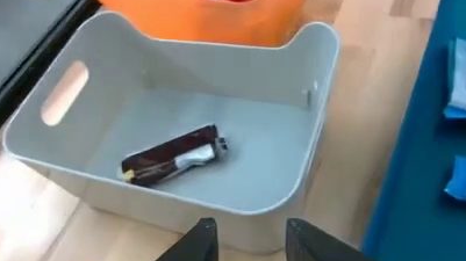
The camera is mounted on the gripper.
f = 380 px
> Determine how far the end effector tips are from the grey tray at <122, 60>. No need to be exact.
I'd put it at 10 inches.
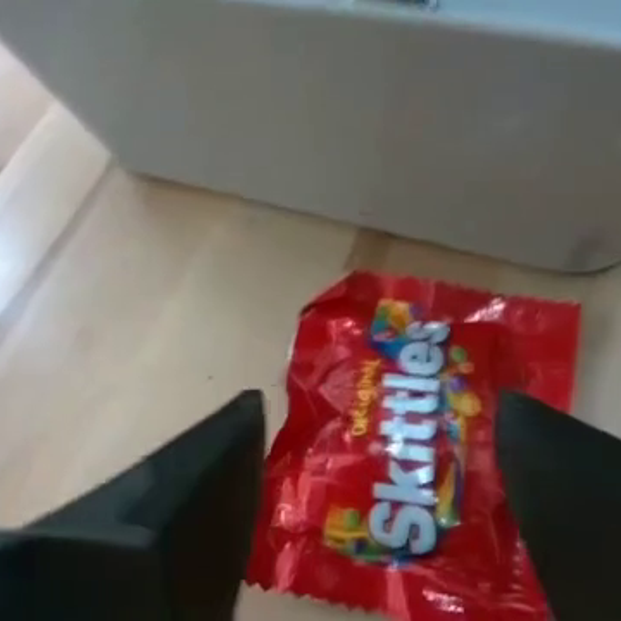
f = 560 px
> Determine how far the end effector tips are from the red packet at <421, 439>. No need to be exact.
I'd put it at 1 inch.
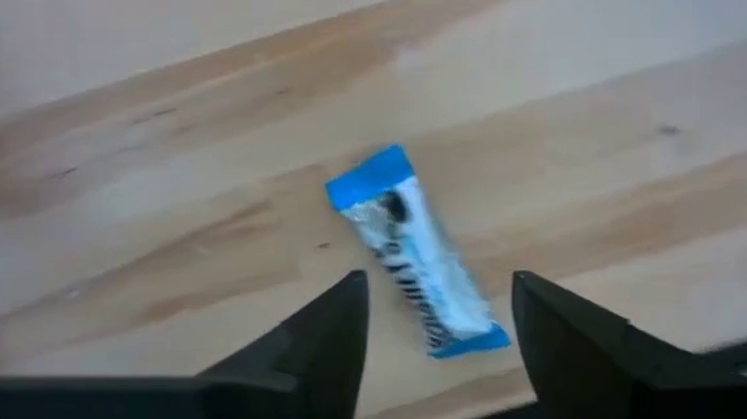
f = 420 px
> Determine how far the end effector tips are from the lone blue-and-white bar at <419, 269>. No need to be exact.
I'd put it at 2 inches.
